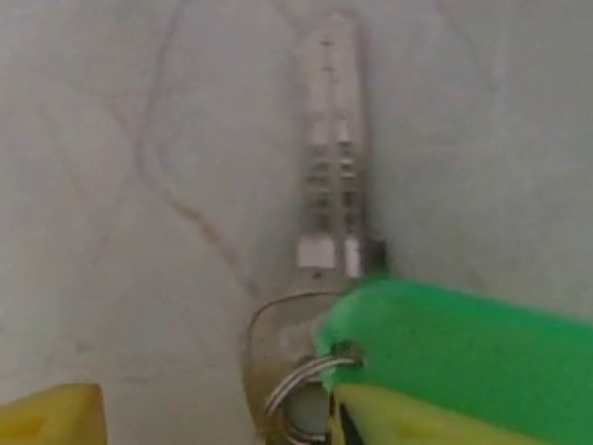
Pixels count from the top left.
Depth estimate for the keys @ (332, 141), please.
Around 10.2 centimetres.

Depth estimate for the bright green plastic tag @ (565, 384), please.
Around 9.7 centimetres.

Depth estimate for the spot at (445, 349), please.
Around 9.8 centimetres.

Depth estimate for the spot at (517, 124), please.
Around 10.0 centimetres.

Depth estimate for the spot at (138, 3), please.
Around 10.3 centimetres.

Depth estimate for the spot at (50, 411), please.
Around 8.3 centimetres.

